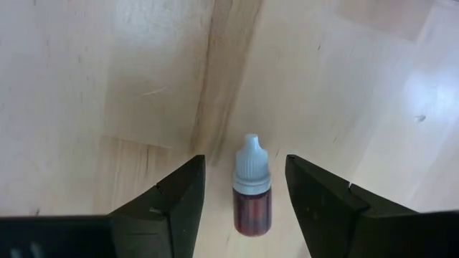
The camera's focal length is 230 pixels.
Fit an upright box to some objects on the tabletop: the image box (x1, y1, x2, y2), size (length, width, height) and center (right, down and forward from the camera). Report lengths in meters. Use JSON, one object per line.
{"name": "small dropper bottle", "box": [233, 134, 271, 236], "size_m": [0.045, 0.017, 0.020], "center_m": [0.010, 0.025, 0.112]}

